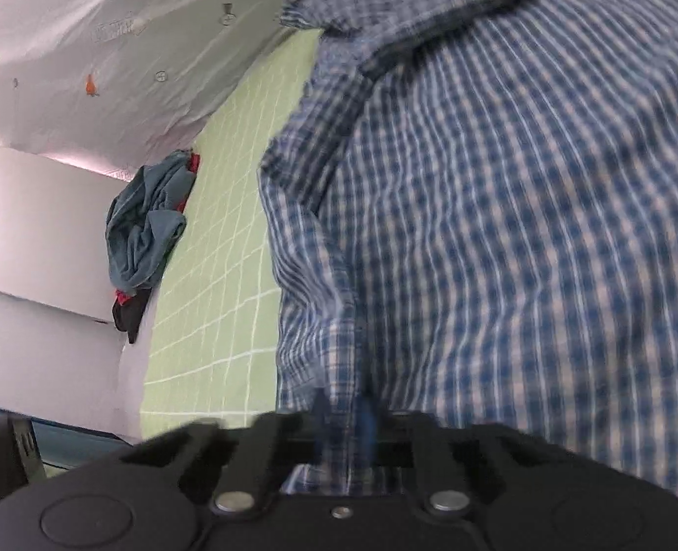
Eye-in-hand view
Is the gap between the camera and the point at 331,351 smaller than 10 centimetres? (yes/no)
no

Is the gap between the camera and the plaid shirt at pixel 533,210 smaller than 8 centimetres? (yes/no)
no

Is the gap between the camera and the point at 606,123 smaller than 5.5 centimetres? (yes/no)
no

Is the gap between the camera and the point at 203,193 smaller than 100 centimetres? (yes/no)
yes

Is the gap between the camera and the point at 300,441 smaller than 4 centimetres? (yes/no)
no

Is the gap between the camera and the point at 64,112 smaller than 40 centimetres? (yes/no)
no

